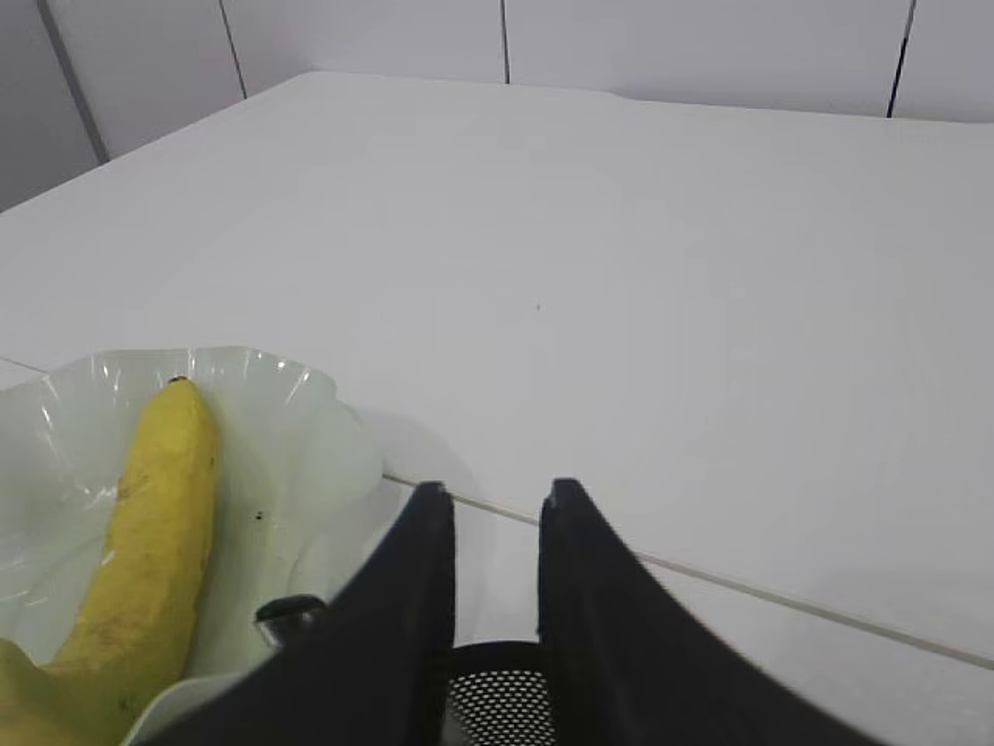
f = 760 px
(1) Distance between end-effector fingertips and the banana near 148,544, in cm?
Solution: 22.8 centimetres
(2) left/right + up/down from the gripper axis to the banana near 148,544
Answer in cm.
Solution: left: 13.1 centimetres, down: 12.1 centimetres
